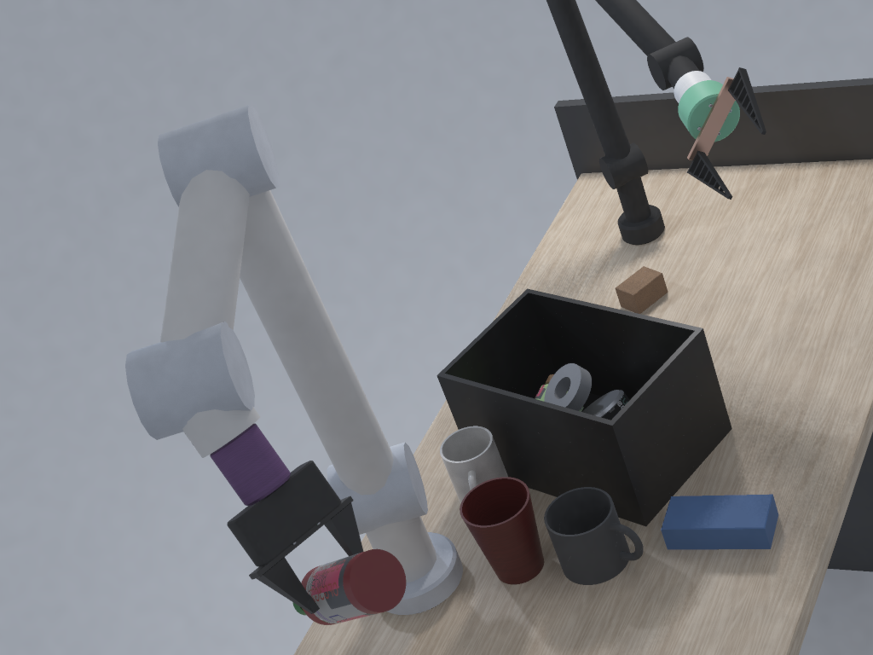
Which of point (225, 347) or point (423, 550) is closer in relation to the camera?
point (225, 347)

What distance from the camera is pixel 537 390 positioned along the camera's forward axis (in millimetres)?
2449

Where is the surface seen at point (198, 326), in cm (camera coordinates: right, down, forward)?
(-23.7, -0.1, 172.0)

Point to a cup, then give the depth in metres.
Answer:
[505,528], 2.113 metres

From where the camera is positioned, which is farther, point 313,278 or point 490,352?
point 313,278

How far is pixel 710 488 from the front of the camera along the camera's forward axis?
87.07 inches

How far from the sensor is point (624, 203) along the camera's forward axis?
269.6 cm

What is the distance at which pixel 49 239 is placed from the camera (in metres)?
5.58

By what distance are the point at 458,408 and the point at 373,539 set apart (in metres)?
0.24

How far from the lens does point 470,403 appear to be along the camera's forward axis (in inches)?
90.23

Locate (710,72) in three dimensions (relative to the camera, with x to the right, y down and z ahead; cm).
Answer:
(80.6, -75.1, 507.7)

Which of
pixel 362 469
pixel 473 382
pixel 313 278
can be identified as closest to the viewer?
pixel 362 469

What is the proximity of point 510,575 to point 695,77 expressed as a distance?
26.97 inches

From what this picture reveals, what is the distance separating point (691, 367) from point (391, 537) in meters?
0.44

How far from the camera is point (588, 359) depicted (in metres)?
2.40

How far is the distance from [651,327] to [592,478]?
0.709 feet

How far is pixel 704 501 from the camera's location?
2140mm

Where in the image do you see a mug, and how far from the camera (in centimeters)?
(592,547), 210.3 centimeters

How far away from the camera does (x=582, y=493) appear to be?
7.096 feet
